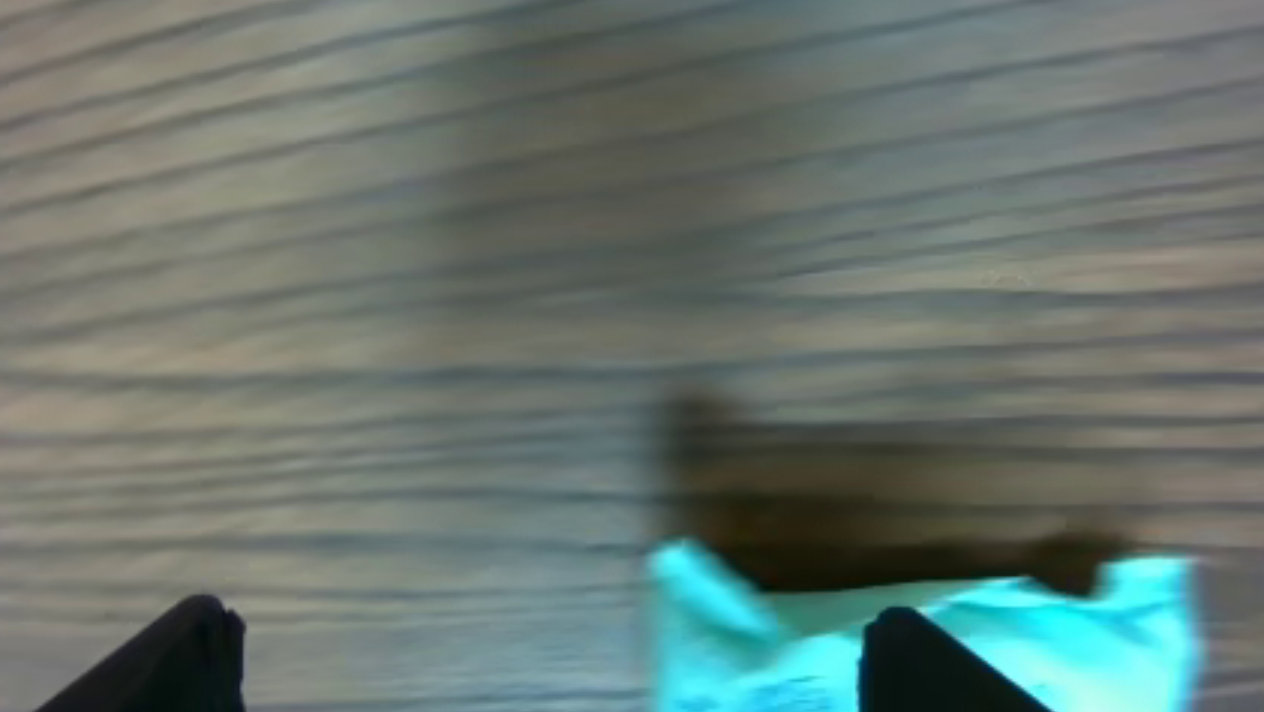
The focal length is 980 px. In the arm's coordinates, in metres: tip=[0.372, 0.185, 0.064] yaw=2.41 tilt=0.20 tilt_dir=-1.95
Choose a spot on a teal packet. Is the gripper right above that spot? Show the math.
Teal packet: at (755, 650)
Spot straight below the gripper: (608, 406)
Offset right in the image ≈ 0.023 m
Offset up in the image ≈ -0.030 m
Image right, in the arm's axes = (cos(yaw), sin(yaw)) = (cos(2.41), sin(2.41)) = (-0.744, 0.668)
Image up, in the arm's axes = (-sin(yaw), cos(yaw)) = (-0.668, -0.744)
Move = offset right * image right + offset up * image up = 0.023 * (-0.744, 0.668) + (-0.030) * (-0.668, -0.744) = (0.003, 0.038) m
Goal = tip + move = (0.372, 0.185) + (0.003, 0.038) = (0.375, 0.223) m
Distance to move = sqrt(0.003^2 + 0.038^2) = 0.038 m
Lined up (within 0.02 m)? 0.038 >= 0.02, so no
